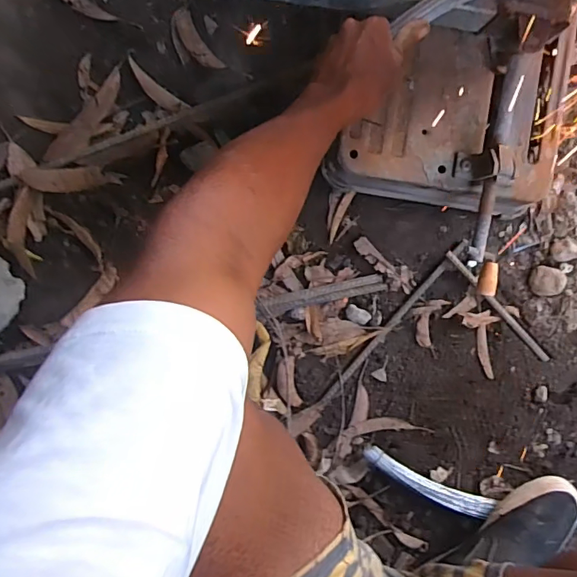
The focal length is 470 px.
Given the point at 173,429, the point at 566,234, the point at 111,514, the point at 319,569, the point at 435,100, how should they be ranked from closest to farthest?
the point at 111,514 → the point at 173,429 → the point at 319,569 → the point at 435,100 → the point at 566,234

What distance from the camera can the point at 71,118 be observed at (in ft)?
2.117

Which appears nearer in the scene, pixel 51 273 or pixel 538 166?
pixel 538 166

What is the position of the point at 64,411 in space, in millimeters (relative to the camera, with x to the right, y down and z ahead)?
(-87, 49, 194)

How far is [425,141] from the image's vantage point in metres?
0.552

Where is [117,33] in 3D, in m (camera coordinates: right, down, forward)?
(-0.211, -0.318, 0.628)

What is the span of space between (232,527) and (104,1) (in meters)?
0.636

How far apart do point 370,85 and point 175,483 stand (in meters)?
0.393

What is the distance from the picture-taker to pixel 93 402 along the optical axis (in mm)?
198

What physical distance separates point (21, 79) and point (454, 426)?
728 mm

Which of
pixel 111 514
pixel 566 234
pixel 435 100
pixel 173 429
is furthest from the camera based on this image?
pixel 566 234

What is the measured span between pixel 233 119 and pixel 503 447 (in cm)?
57.9

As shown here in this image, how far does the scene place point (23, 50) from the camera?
63.3cm

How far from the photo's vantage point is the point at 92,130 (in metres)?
0.632

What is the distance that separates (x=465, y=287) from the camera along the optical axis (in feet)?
2.059

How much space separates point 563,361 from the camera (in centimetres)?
62.9

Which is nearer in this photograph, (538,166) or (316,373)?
(538,166)

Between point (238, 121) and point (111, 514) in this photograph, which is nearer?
point (111, 514)

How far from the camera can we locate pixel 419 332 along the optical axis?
636mm

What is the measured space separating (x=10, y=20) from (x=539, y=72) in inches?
25.30

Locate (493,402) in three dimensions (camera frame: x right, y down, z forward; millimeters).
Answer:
(290, 162, 636)

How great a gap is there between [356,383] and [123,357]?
469mm

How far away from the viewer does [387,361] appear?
642 mm
